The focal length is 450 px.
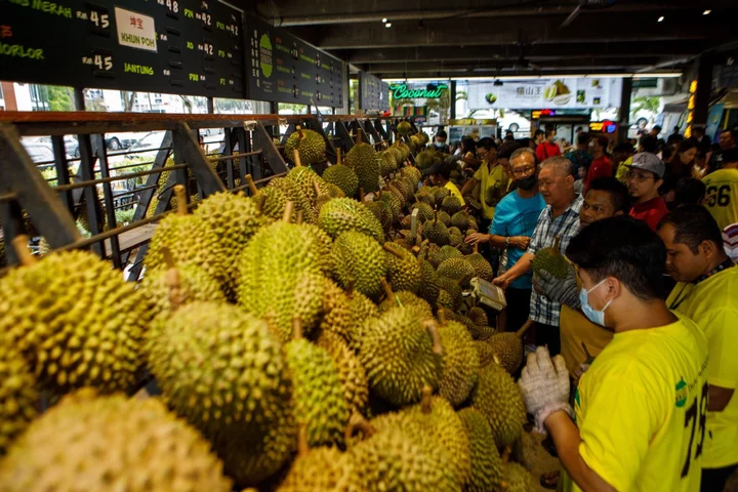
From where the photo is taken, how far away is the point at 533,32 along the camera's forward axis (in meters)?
11.9

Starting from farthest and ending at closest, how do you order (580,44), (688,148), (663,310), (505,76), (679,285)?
(505,76) > (580,44) > (688,148) > (679,285) > (663,310)

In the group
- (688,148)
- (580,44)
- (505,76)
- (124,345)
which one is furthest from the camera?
(505,76)

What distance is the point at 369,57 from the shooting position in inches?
568

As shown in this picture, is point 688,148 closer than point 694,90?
Yes

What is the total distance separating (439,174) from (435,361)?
623 cm

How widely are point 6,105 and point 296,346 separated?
16.7 feet

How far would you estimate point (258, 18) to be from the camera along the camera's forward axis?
7070 millimetres

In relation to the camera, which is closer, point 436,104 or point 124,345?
point 124,345

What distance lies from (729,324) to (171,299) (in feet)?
8.78

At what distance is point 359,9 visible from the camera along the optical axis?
9117 mm

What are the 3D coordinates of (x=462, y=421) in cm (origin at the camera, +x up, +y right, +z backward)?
(-66, 35, -168)

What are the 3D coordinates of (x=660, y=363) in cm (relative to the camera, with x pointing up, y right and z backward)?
(-45, 111, -170)

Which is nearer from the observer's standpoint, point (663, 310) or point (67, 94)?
point (663, 310)

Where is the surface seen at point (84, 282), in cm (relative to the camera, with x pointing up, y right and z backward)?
(-9, -68, -108)

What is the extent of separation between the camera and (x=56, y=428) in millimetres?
753

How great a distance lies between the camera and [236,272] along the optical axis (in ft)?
5.17

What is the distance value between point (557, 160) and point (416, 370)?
9.82 feet

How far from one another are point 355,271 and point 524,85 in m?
25.4

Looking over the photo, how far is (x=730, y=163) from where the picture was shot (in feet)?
21.1

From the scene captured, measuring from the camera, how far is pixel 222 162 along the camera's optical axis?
3.13 metres

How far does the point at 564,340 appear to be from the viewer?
3641 mm

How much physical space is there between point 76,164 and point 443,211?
546 cm
